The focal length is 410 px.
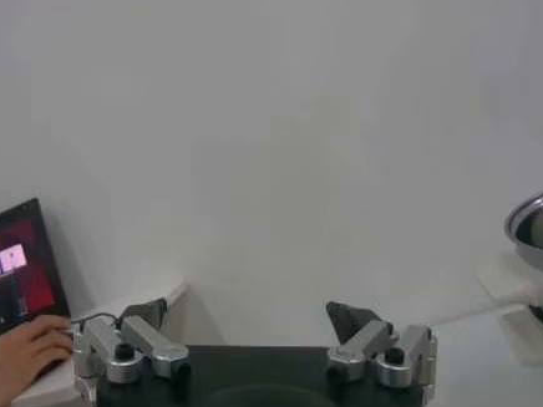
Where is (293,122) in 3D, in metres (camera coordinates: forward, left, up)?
(0.703, -0.035, 0.137)

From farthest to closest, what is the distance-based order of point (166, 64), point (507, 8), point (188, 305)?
point (188, 305), point (166, 64), point (507, 8)

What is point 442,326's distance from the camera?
2.295ft

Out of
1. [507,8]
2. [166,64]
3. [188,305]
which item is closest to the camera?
[507,8]

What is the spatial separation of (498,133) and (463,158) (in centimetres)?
5.9

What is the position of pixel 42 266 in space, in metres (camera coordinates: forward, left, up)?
(0.794, 0.468, -0.130)

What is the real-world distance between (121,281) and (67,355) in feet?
0.895

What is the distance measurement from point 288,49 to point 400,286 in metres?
0.441

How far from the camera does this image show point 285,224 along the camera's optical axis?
0.732 m

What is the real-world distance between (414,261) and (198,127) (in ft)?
1.433

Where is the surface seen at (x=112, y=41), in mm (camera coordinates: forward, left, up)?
(732, 294, 299)

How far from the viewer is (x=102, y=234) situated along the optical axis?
796 mm

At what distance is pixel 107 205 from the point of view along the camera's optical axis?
785mm

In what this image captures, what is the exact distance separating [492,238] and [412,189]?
143 mm

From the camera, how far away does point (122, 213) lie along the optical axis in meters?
0.783

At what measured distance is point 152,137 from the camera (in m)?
0.749

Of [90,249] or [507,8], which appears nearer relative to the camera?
[507,8]

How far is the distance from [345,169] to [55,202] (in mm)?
579

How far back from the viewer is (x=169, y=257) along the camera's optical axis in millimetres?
780

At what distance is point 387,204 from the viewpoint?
27.48 inches

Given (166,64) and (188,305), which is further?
(188,305)

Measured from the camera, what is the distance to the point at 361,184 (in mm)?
700

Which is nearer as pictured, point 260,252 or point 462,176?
point 462,176
